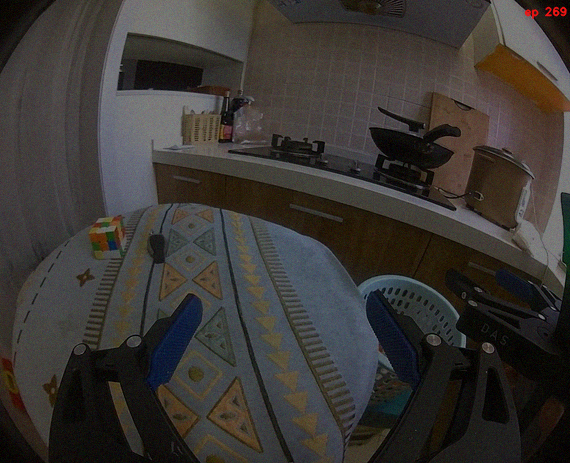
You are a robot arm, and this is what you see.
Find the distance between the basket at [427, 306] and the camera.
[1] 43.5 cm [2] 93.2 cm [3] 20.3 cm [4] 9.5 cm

1

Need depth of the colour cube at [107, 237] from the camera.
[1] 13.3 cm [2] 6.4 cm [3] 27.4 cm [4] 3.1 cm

3

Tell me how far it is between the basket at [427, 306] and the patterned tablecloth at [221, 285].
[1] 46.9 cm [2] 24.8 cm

1

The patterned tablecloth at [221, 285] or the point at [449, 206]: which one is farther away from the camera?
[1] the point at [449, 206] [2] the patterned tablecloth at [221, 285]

1

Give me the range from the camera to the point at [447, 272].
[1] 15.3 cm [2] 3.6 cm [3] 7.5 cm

1

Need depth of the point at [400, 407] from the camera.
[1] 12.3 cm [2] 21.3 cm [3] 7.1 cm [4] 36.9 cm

4

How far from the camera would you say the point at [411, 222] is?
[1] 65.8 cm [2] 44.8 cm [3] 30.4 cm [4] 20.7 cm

2

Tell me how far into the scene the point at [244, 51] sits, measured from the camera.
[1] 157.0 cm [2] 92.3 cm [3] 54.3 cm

2

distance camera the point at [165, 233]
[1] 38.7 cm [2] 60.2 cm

1

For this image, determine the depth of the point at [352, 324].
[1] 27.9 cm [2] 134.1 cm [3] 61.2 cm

1

